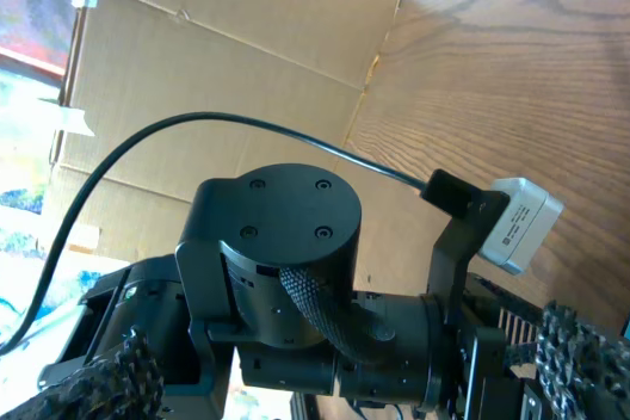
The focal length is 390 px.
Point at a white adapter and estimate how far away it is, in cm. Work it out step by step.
Location: (532, 212)
Endpoints: (490, 260), (535, 184)
Apparent size = √((535 − 490)² + (260 − 184)²) = 88 px
Actual size ≈ 4.0 cm
Distance = focal length × actual size / apparent size = 390 × 4.0 / 88 = 17.7 cm
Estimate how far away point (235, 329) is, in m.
0.168
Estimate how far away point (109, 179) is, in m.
0.867
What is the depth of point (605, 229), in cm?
25.7
